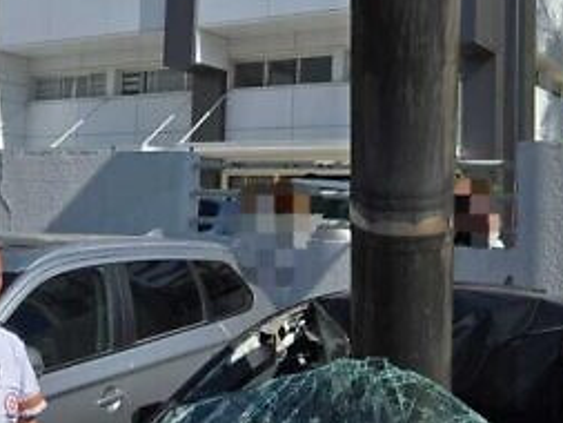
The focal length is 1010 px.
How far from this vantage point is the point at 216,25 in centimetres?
2233

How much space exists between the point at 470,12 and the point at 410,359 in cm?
1757

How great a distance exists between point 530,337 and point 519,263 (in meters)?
3.03

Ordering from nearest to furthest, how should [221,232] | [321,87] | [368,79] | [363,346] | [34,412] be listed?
[368,79]
[363,346]
[34,412]
[221,232]
[321,87]

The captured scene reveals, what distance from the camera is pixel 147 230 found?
8.87m

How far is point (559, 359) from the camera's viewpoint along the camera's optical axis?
3758 mm

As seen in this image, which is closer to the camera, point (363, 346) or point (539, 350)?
point (363, 346)

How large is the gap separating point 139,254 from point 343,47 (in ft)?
58.9

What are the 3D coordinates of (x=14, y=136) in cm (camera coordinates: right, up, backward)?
(-706, 197, -2616)

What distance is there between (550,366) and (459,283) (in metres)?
0.56

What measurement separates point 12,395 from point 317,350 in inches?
40.9

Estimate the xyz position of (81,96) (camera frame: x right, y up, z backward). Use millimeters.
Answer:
(-5235, 2994, -25948)

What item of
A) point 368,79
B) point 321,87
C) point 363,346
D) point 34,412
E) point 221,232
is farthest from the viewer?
point 321,87

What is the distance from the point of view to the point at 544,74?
25.5m

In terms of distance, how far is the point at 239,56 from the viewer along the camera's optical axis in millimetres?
23634

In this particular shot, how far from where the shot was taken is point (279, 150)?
20.8 metres

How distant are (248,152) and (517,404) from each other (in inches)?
706

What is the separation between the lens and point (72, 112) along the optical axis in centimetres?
2558

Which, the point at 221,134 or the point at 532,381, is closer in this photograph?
the point at 532,381

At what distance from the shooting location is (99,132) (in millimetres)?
24936

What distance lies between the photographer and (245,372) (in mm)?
3394

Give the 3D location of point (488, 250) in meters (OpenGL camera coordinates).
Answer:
(1.41, -0.26, -7.10)

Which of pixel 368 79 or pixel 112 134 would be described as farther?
pixel 112 134
